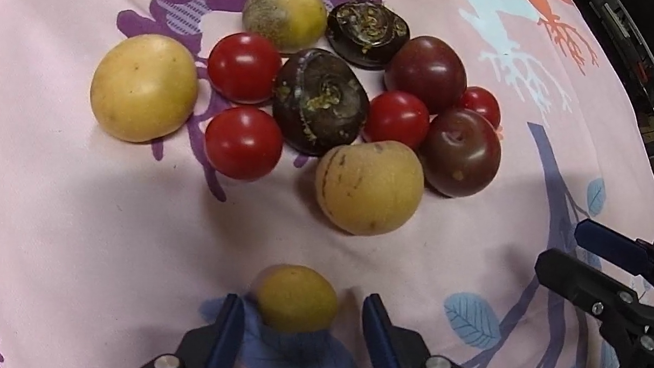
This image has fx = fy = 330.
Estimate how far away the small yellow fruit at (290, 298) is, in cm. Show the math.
Physical size: about 3.0 cm
Edges: (253, 298), (337, 298)
Size in the image = 337 - 253 = 84 px
Depth = focal length * physical size / size in the image = 330 * 3.0 / 84 = 11.8 cm
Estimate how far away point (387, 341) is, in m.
0.087
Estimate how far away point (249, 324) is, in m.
0.123
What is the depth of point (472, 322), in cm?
14.5
